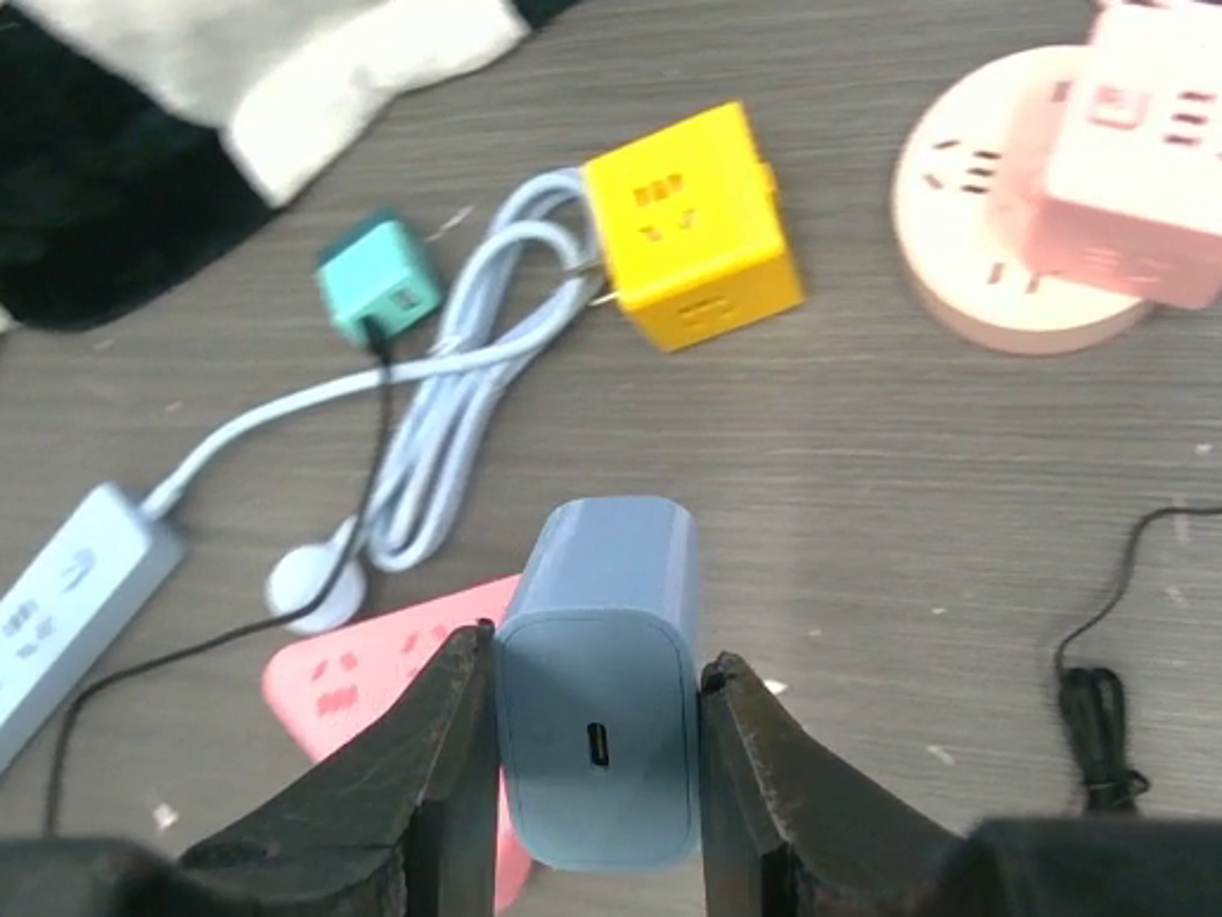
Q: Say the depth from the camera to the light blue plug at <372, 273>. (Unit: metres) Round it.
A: 0.41 metres
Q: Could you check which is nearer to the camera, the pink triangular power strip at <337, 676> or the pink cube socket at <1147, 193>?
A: the pink cube socket
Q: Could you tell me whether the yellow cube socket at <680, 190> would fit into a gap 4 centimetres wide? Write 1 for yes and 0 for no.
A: 0
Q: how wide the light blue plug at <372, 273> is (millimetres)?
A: 45 millimetres
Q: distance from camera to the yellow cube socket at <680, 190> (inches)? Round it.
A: 14 inches
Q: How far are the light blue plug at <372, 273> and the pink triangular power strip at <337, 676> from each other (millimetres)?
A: 162 millimetres
